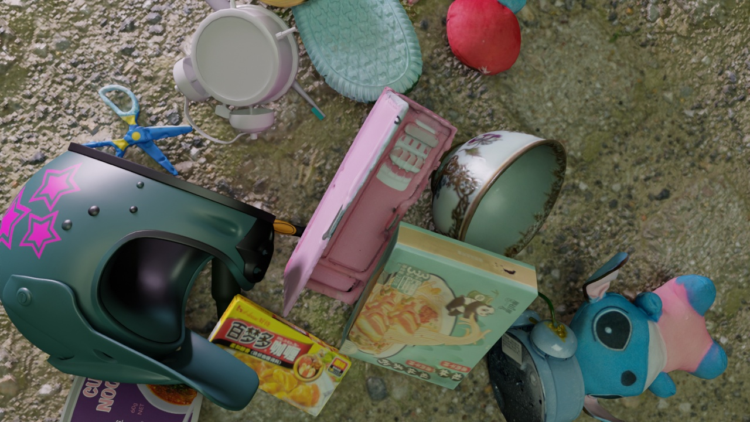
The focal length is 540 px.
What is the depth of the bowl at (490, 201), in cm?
58.2
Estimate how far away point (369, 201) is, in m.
0.484
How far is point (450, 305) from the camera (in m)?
0.539
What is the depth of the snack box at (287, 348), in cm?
59.8
